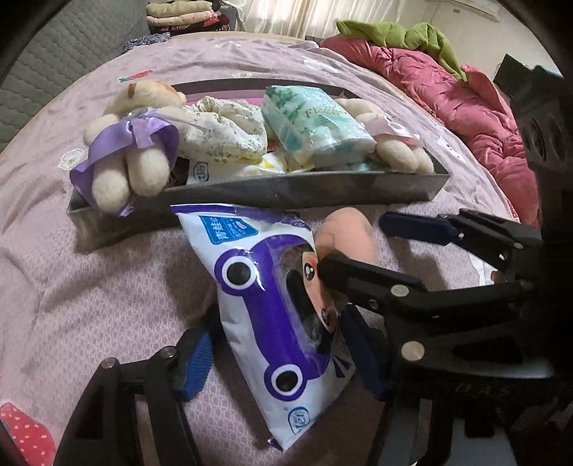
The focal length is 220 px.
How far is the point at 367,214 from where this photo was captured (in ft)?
0.49

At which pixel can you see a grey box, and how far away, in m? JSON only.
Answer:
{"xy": [293, 189], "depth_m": 0.117}

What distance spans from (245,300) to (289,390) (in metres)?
0.04

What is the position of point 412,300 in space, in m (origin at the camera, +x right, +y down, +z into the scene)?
(0.045, 0.018, 0.067)

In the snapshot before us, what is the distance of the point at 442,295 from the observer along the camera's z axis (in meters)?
0.06

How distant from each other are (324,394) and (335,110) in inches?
6.42

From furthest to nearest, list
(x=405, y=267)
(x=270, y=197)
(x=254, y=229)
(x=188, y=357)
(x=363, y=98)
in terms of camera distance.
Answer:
(x=363, y=98) > (x=405, y=267) > (x=270, y=197) > (x=254, y=229) > (x=188, y=357)

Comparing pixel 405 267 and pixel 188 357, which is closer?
pixel 188 357

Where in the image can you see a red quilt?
[462, 107]

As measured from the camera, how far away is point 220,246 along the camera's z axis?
0.261 feet

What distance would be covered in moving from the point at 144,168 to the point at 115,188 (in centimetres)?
1.6

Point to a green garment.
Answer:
[401,35]

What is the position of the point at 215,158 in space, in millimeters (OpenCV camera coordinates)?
(-38, -51, 109)

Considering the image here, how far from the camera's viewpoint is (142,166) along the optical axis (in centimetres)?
7.5

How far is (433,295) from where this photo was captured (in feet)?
0.21

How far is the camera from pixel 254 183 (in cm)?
10.5

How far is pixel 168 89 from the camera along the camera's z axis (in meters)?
0.09

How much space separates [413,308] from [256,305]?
0.06 meters

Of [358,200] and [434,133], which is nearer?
[358,200]

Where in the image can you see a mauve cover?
(90, 298)

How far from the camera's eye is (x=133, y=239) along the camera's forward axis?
0.331 feet
